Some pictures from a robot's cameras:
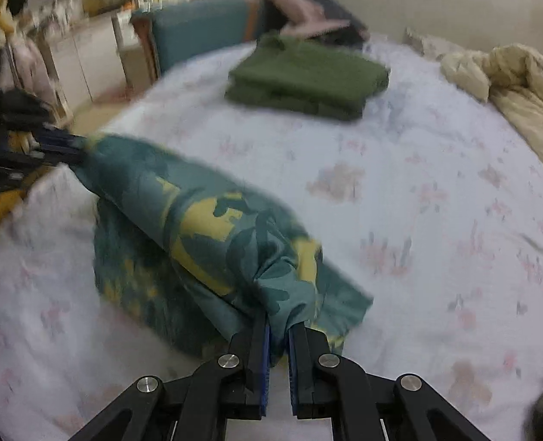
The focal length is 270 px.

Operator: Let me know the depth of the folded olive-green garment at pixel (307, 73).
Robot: approximately 40.7cm
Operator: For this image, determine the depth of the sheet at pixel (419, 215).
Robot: approximately 25.2cm
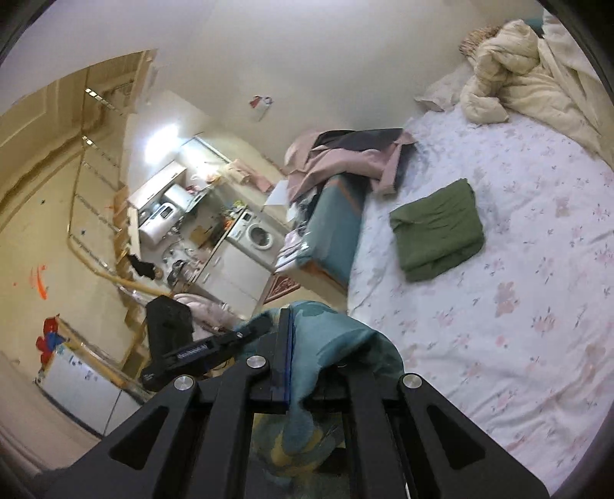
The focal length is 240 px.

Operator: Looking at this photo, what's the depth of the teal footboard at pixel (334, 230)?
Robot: approximately 81.4cm
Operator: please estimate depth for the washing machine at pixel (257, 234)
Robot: approximately 311.1cm
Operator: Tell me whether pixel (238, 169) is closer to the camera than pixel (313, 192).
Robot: nope
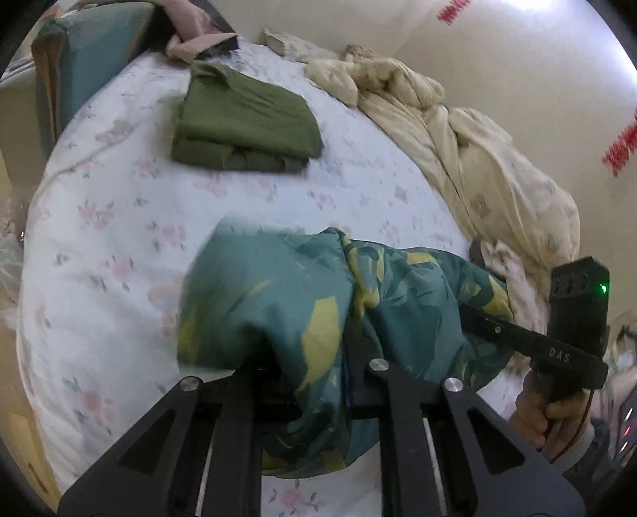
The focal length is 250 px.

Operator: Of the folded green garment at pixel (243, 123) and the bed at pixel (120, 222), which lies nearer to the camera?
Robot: the bed
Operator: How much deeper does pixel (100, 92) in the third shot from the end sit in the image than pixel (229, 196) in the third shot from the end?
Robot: approximately 179.6cm
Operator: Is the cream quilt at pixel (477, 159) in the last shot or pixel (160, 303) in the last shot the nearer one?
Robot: pixel (160, 303) in the last shot
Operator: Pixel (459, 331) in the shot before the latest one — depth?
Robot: approximately 37.9cm
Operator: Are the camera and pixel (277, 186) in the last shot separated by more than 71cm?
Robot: nope
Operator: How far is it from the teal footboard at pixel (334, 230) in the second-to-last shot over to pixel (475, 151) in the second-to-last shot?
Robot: approximately 61.0cm
